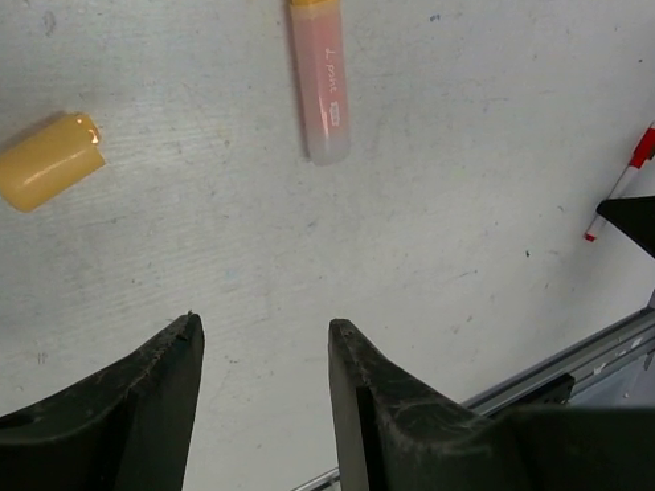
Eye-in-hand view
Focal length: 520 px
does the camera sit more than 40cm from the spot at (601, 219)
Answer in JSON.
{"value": true}
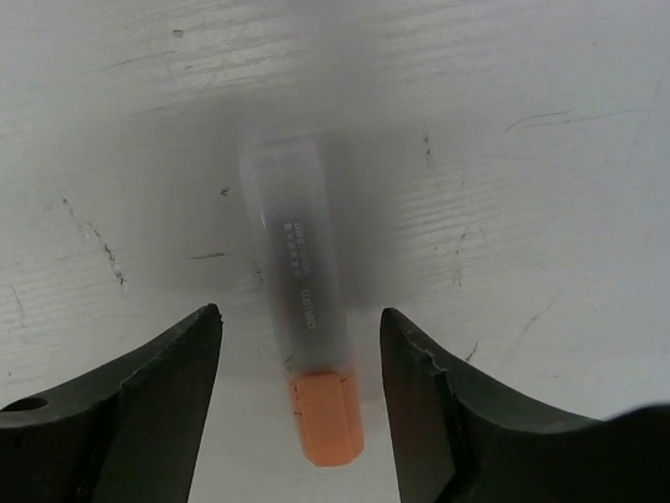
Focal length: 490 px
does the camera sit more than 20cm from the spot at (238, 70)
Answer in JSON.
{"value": false}
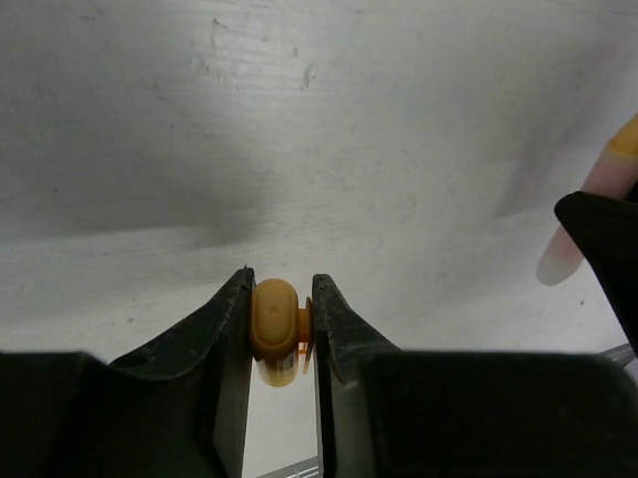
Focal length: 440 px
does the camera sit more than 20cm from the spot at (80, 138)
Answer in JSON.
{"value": false}
